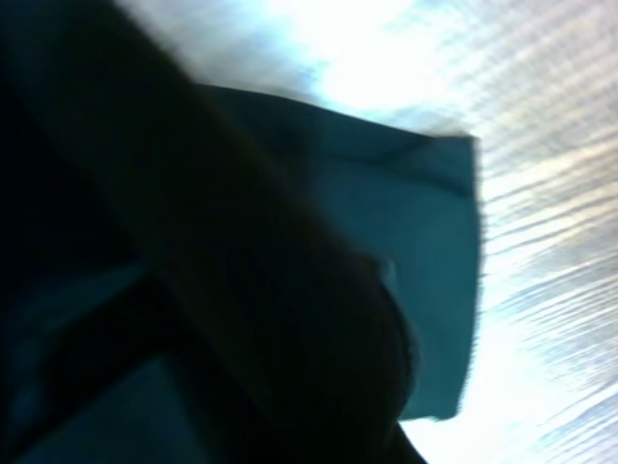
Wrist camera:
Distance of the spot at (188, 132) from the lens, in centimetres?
18.5

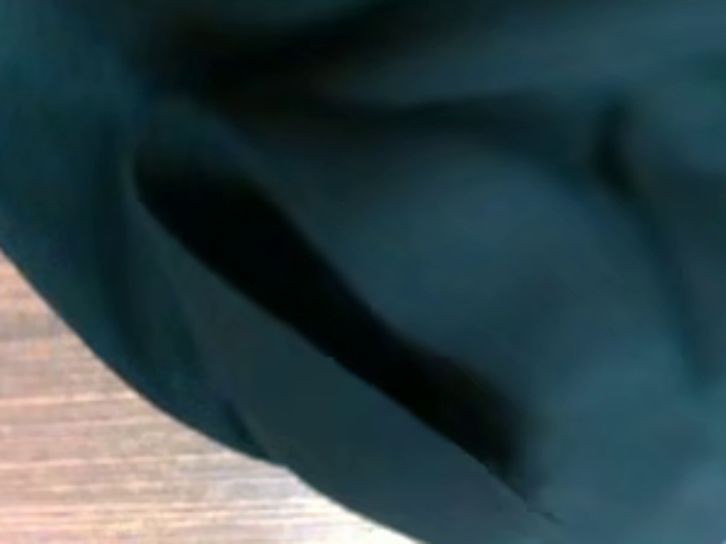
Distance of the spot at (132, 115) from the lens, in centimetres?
18.5

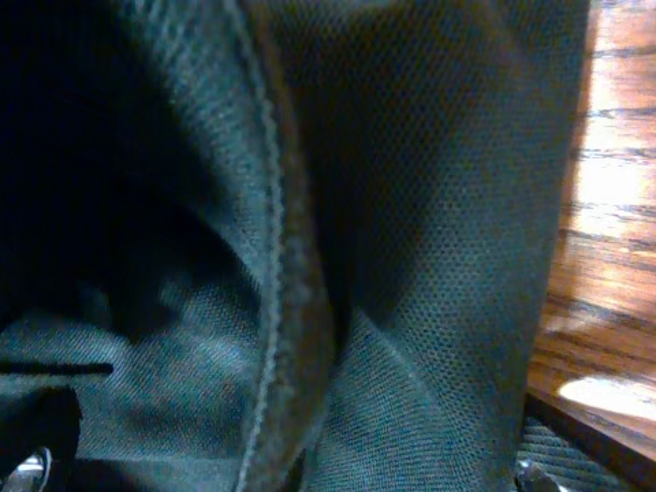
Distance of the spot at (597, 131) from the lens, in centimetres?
7.8

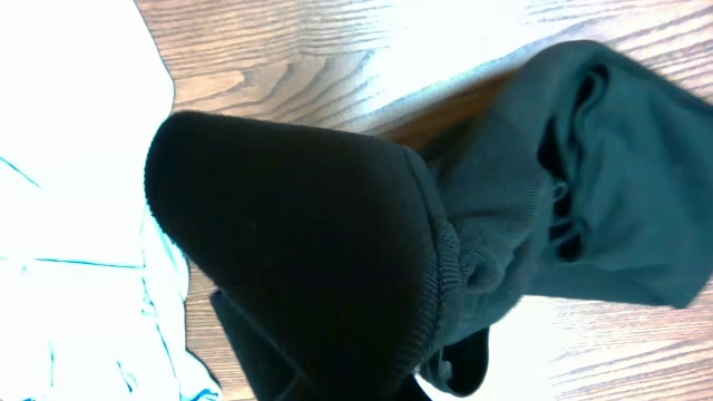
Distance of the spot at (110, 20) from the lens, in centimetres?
26.9

